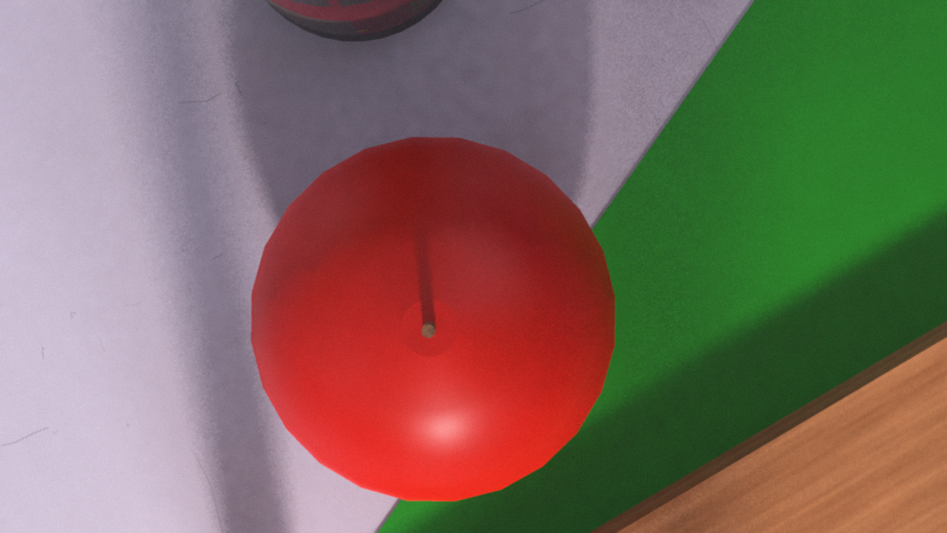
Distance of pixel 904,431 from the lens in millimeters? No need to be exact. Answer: 394 millimeters
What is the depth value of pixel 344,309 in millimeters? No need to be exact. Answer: 343 millimeters
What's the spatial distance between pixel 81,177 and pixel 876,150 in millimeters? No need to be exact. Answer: 182 millimeters
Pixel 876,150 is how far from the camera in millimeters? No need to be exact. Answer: 410 millimeters
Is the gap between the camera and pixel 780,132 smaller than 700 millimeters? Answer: Yep
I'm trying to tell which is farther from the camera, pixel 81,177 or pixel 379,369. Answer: Pixel 81,177
